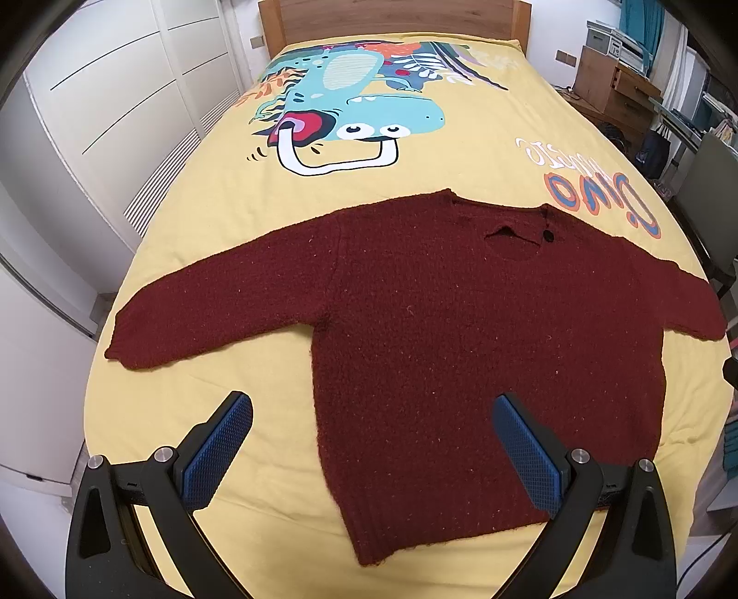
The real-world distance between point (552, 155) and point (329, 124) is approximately 55.2 cm.
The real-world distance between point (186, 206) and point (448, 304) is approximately 59.3 cm.
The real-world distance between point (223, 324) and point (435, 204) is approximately 35.4 cm.
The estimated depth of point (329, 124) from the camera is 58.4 cm.
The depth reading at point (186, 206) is 51.2 cm.
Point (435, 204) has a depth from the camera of 40.3 cm.
